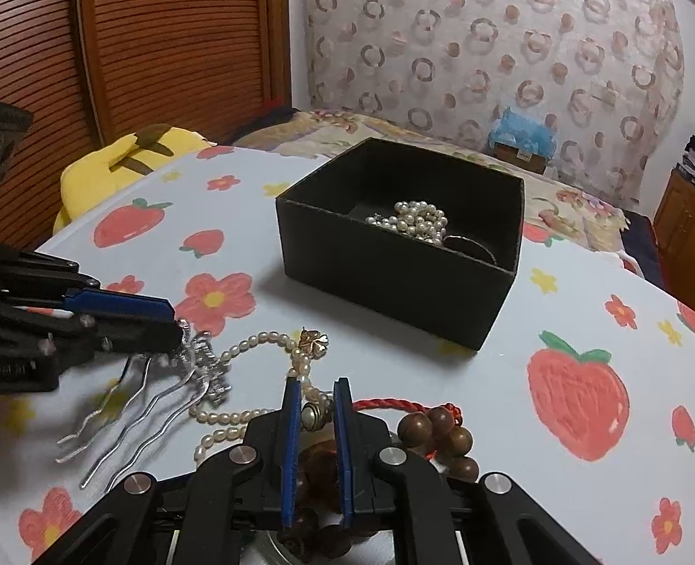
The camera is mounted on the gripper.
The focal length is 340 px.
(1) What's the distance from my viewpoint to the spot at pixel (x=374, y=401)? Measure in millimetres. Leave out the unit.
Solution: 152
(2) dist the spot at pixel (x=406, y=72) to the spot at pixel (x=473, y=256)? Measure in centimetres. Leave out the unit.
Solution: 196.2
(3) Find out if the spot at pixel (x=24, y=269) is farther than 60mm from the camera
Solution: yep
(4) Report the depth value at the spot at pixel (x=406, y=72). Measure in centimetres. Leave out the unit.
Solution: 173.3
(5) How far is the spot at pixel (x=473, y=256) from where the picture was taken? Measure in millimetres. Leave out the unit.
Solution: 234
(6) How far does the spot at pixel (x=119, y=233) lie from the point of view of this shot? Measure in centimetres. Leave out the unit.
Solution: 25.9
